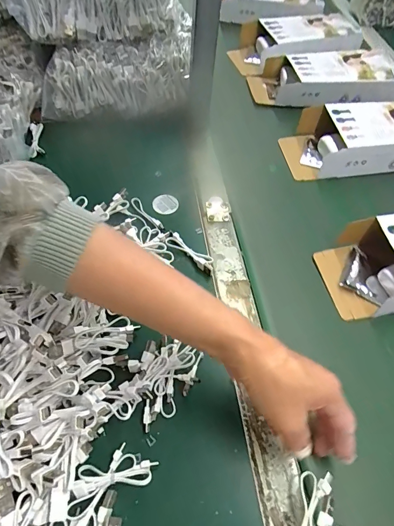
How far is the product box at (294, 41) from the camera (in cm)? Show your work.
Edges: (228, 55), (351, 22)
Physical size ≈ 25.7 cm
Apparent size = √((351 − 228)² + (55 − 22)²) = 127 px
Focal length ≈ 350 px
Distance from the camera = focal length × physical size ÷ apparent size = 350 × 25.7 ÷ 127 = 70.8 cm
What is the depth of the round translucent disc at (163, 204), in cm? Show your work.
Edges: (152, 204), (179, 204)
Physical size ≈ 3.7 cm
Apparent size = 179 − 152 = 27 px
Distance from the camera = focal length × physical size ÷ apparent size = 350 × 3.7 ÷ 27 = 48.0 cm
